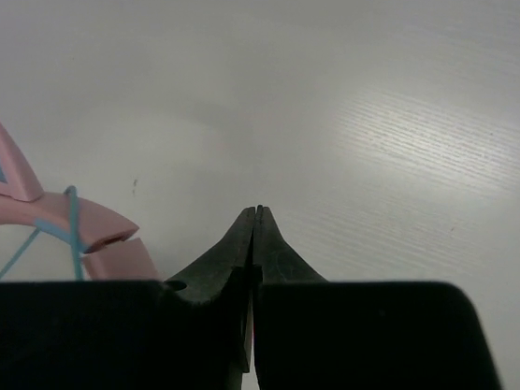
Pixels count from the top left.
Prompt: Lateral shift needed to align the end effector with the pointed ear at x=1, y=170?
a) right by 9.2 centimeters
b) left by 9.2 centimeters
Response: b

